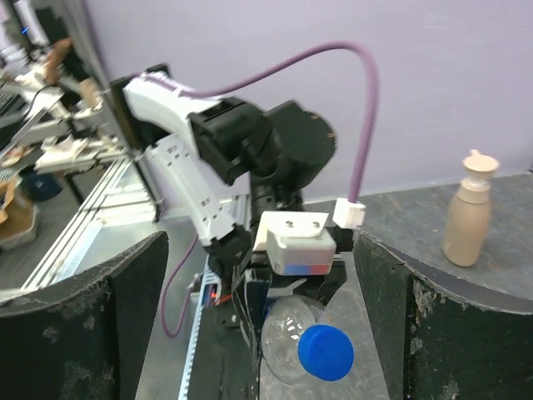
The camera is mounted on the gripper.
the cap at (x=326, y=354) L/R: Right
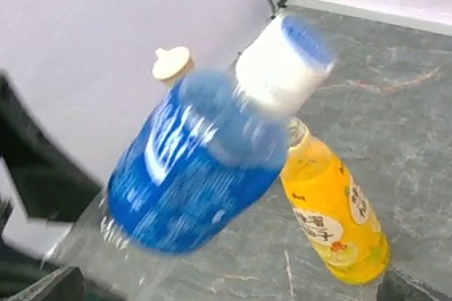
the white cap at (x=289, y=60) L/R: Right
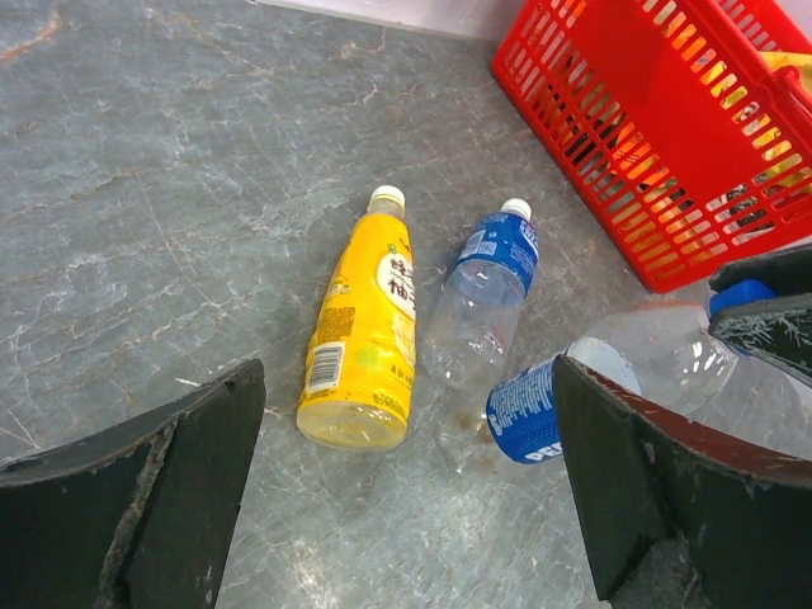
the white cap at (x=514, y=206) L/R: Right
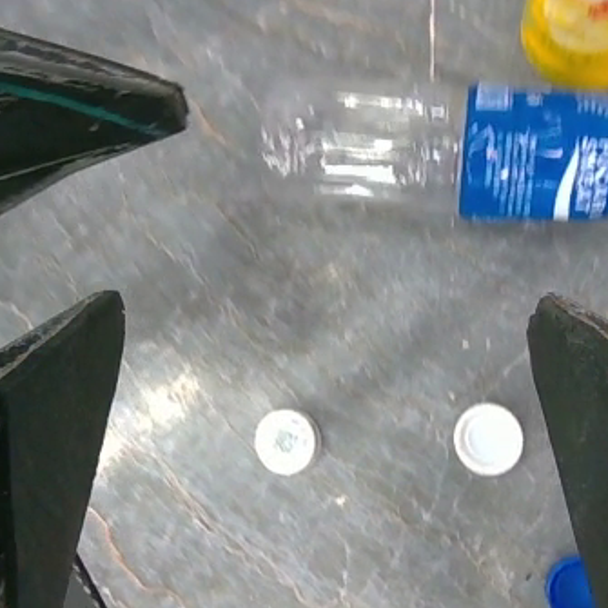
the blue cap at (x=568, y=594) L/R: Right
